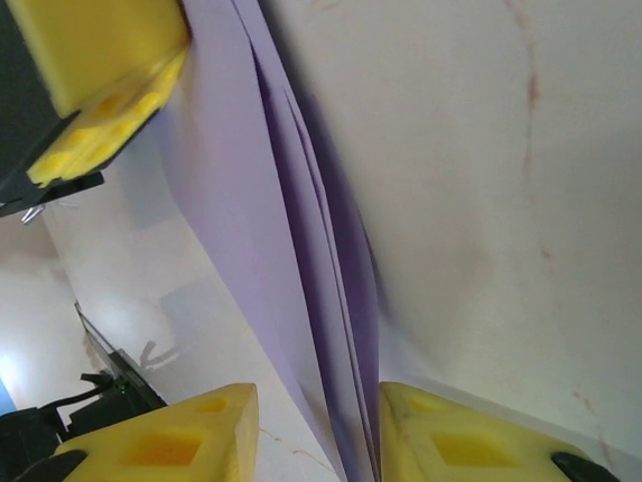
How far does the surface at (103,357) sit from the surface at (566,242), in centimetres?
Just about 60.8 cm.
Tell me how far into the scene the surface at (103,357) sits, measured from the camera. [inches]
22.0 in, roughly.
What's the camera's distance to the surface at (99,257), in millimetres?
365 mm from the camera.
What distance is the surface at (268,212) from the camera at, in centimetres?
Approximately 11.2 cm.
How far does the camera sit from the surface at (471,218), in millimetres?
Maybe 73 mm.
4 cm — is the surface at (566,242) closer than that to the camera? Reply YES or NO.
NO
